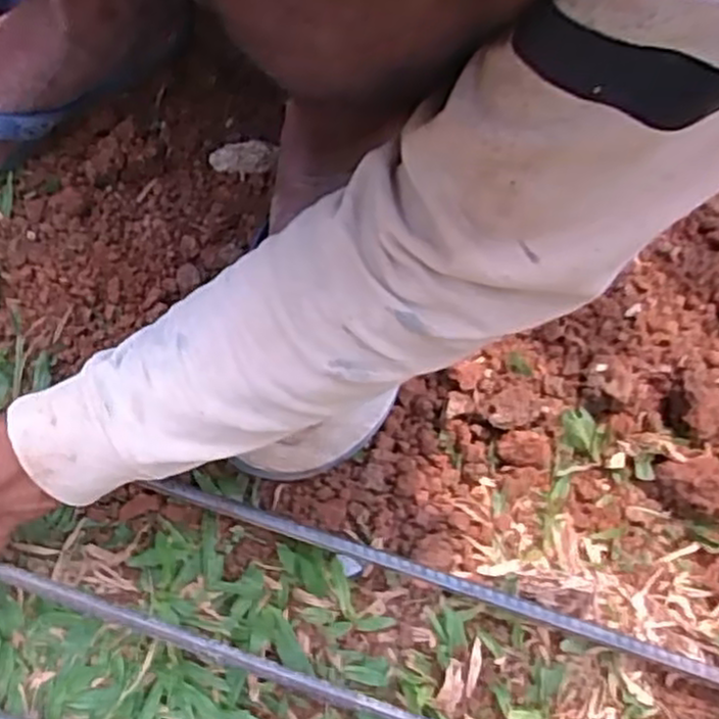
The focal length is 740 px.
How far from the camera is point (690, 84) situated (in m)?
0.22

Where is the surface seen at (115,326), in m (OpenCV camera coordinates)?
(-0.162, -0.021, 0.473)

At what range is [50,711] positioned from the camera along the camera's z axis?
369 mm

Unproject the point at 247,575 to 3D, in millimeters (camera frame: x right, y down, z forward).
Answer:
(-68, 130, 425)

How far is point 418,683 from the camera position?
16.50 inches

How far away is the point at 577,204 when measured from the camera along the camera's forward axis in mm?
261

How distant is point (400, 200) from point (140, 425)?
140 millimetres

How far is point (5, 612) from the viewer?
1.258 feet

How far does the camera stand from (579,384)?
0.52 metres

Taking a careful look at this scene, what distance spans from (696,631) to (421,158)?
1.103 ft

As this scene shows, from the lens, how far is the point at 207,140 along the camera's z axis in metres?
0.55

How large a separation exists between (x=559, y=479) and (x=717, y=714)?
154mm

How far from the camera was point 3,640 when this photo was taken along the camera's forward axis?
1.223ft

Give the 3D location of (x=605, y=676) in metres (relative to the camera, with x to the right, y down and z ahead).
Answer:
(0.134, 0.183, 0.438)

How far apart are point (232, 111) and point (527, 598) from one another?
38.6cm

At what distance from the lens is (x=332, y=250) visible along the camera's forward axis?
308 millimetres

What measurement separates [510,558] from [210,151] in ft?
1.13
